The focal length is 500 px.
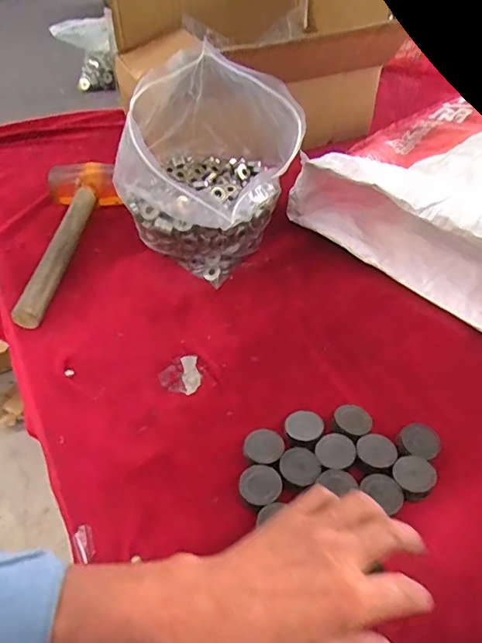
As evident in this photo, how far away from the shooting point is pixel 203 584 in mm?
281

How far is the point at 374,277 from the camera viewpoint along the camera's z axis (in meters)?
0.587

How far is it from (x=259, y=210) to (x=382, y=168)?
0.149 meters

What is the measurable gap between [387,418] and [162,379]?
0.708 feet

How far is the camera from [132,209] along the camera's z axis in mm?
565

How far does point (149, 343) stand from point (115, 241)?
0.178 meters

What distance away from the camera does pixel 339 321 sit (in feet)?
1.809

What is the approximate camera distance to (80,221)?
63.7cm

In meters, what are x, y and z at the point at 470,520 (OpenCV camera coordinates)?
(0.182, 0.158, 0.394)

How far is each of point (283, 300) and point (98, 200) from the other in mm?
303

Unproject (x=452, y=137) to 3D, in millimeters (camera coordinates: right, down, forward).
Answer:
(296, -258, 700)

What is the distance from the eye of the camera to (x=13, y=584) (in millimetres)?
285

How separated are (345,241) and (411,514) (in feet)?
1.069

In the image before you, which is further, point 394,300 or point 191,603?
point 394,300

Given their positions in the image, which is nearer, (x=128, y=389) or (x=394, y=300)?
(x=128, y=389)

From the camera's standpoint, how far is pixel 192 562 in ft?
0.980

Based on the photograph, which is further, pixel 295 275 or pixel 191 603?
pixel 295 275

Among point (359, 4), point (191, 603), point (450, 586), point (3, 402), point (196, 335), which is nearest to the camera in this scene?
point (191, 603)

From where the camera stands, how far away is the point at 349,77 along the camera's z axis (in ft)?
2.420

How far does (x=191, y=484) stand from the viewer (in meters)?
0.409

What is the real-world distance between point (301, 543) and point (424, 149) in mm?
594

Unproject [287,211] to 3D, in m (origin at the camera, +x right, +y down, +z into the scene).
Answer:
(0.059, -0.141, 0.642)

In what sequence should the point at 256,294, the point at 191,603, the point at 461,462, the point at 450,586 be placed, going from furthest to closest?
the point at 256,294 → the point at 461,462 → the point at 450,586 → the point at 191,603
